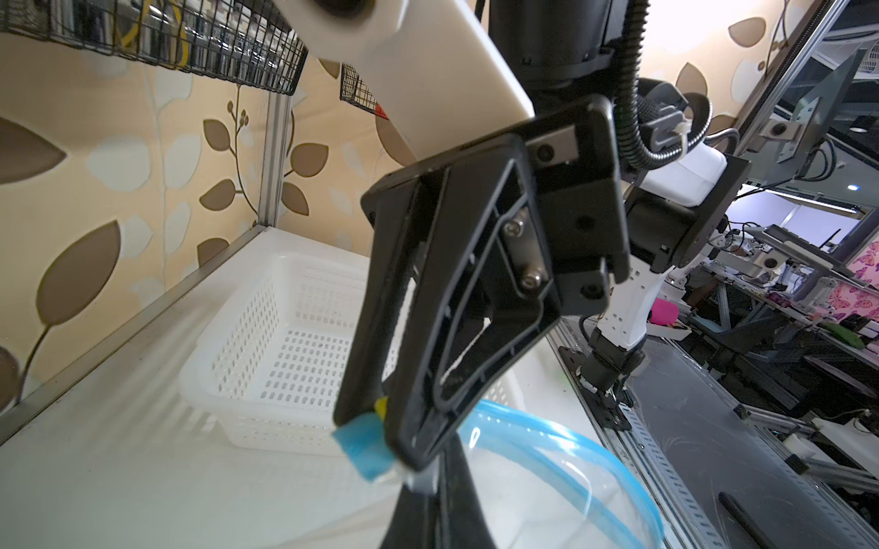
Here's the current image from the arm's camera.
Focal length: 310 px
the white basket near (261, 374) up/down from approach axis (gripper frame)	19.3 centimetres down
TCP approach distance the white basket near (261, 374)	23.6 centimetres
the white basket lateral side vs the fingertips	left
